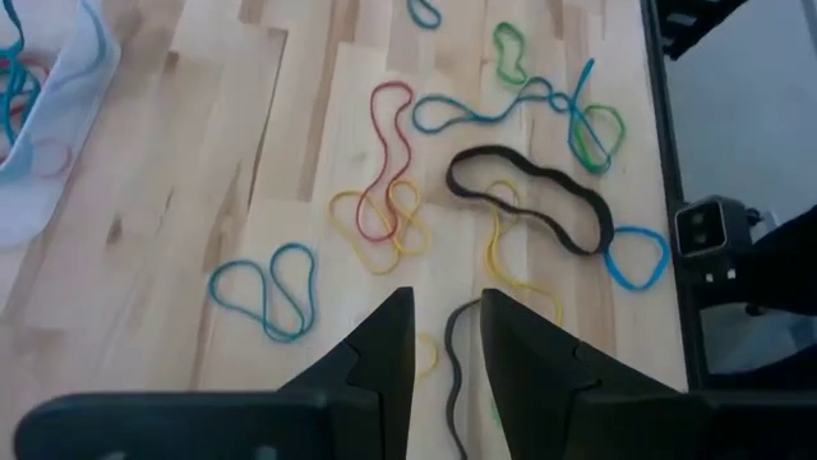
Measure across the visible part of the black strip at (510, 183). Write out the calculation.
Real span ≈ 15.2 cm
Edge pixels: (455, 156), (612, 234)
Apparent span = √((612 − 455)² + (234 − 156)²) = 175 px
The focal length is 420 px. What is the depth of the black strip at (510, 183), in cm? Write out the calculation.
Depth = focal length × real span ÷ apparent span = 420 × 15.2 ÷ 175 = 36.5 cm
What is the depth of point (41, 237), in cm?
27.3
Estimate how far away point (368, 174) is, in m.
0.33
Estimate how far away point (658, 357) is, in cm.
33.4
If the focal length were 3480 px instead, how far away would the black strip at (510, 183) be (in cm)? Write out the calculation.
Depth = focal length × real span ÷ apparent span = 3480 × 15.2 ÷ 175 = 302.3 cm
